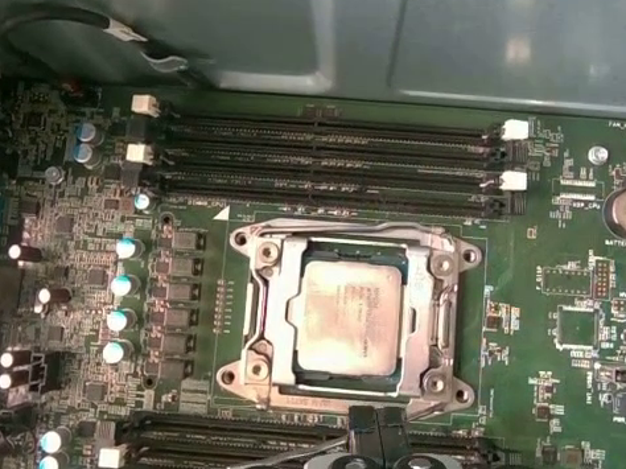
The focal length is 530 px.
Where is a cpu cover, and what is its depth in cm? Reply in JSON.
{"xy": [432, 303], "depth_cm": 20.6}
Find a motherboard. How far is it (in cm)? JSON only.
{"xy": [556, 275], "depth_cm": 21.4}
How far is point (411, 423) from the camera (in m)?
0.208
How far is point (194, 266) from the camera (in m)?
0.210
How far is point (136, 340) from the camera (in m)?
0.212
